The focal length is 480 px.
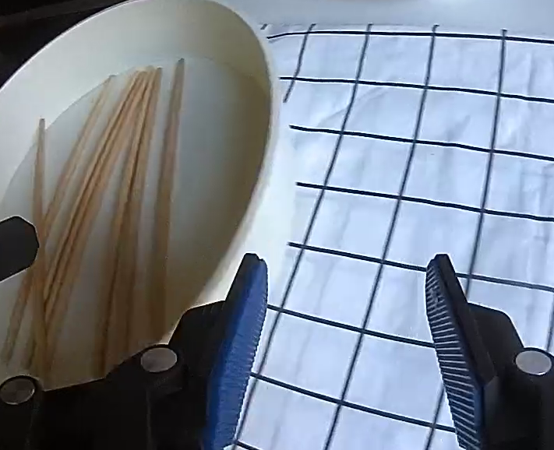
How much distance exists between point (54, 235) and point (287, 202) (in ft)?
0.60

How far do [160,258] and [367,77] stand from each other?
0.580 feet

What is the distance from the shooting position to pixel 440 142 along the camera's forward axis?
27.0 cm

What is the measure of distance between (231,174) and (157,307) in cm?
9.0

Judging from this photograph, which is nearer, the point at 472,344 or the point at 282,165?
the point at 472,344

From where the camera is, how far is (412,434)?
20.9cm

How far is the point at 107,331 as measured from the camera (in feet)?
0.88

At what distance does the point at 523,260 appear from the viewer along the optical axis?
0.737 ft

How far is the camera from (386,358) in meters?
0.23

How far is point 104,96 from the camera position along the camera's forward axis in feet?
1.20

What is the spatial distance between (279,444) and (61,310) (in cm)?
15.8

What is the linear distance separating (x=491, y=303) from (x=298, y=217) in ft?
0.40

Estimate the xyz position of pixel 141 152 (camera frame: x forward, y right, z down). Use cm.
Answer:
(31.7, -9.3, -4.7)

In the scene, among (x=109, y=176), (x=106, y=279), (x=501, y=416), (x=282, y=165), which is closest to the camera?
(x=501, y=416)

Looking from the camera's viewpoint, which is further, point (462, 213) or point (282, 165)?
point (462, 213)

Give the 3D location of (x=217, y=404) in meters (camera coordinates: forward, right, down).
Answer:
(0.076, -0.011, 0.030)

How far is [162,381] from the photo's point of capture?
7.7 centimetres

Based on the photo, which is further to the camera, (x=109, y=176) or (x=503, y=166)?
(x=109, y=176)

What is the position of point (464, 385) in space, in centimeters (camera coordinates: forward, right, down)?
(7.8, 3.2, 3.0)

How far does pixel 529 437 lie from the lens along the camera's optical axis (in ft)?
0.20

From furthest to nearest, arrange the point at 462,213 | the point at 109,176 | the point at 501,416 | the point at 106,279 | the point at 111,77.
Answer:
the point at 111,77
the point at 109,176
the point at 106,279
the point at 462,213
the point at 501,416

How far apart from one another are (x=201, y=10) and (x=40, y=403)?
282 millimetres

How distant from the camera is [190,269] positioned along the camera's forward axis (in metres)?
0.27
